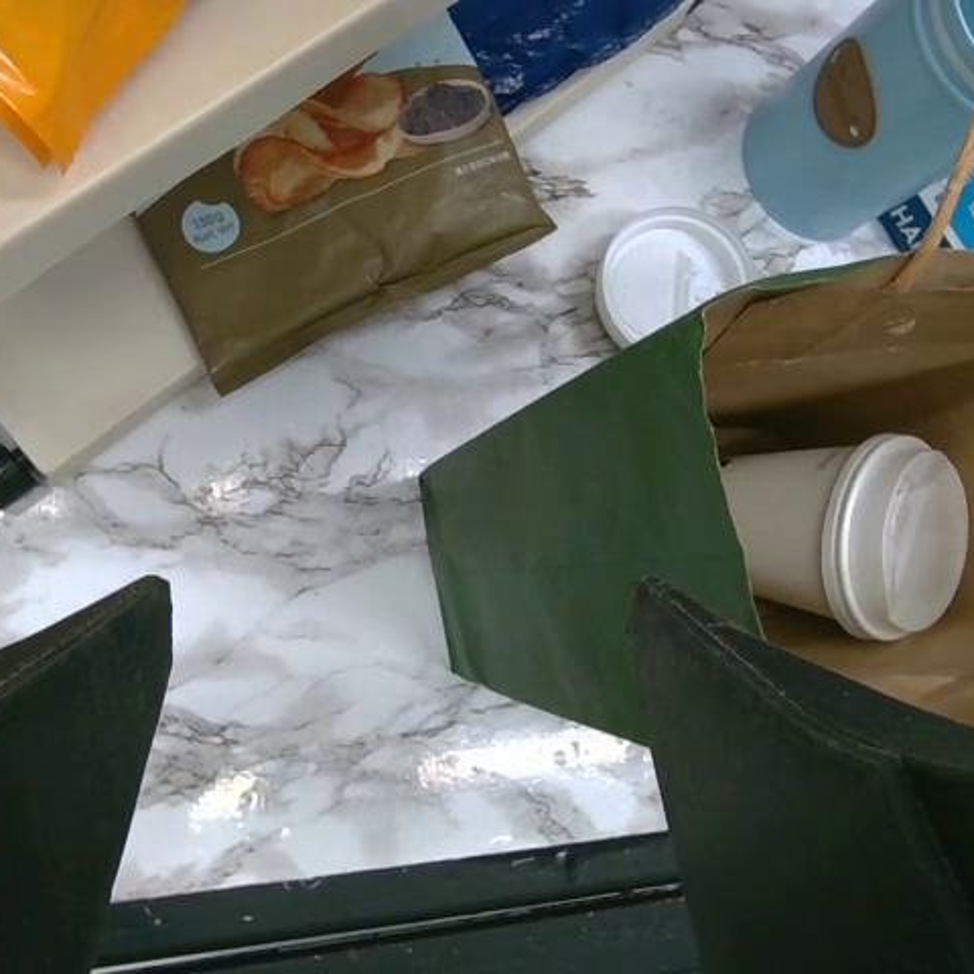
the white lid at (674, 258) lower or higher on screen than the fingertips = higher
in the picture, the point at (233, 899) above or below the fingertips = below
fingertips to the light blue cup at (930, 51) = 16 inches
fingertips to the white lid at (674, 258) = 15 inches
